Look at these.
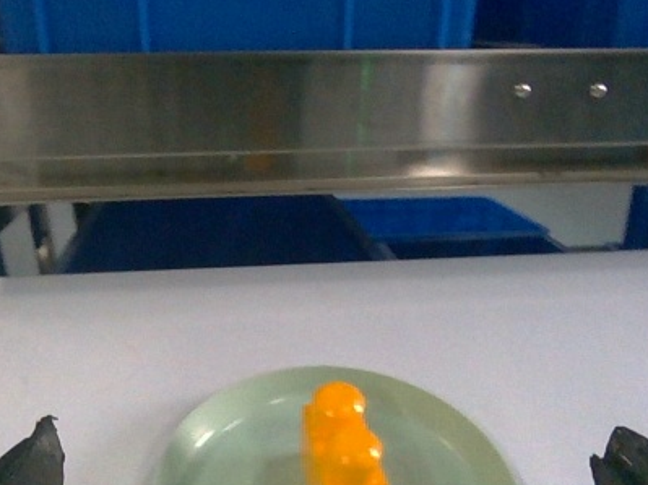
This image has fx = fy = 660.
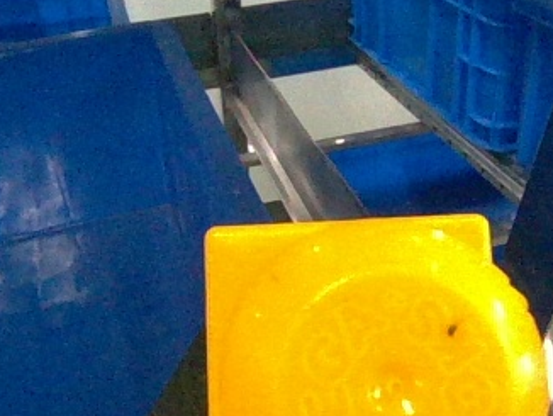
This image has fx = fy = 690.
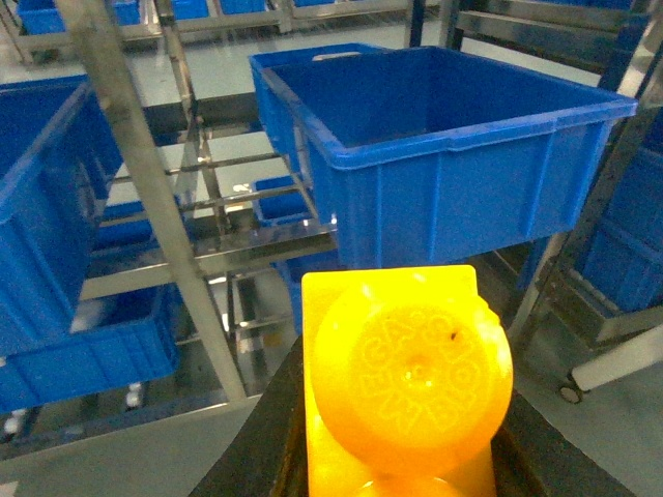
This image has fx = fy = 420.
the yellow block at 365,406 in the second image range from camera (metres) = 0.061
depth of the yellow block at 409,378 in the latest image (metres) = 0.062
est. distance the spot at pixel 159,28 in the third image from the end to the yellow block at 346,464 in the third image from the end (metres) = 0.301
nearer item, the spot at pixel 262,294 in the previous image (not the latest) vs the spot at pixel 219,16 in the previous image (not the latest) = spot at pixel 262,294 in the previous image (not the latest)
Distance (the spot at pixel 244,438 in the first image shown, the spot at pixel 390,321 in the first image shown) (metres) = 0.168
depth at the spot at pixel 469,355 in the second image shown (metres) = 0.062
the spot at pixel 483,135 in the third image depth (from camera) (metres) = 0.420
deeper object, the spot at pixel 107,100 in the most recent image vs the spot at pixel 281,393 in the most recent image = spot at pixel 107,100 in the most recent image
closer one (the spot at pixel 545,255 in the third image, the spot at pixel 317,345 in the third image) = spot at pixel 317,345 in the third image
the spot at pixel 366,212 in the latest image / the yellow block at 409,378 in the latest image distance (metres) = 0.392
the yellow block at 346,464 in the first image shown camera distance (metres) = 0.283
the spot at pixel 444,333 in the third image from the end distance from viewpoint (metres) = 0.478
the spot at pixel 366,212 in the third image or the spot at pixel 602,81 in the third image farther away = spot at pixel 602,81 in the third image
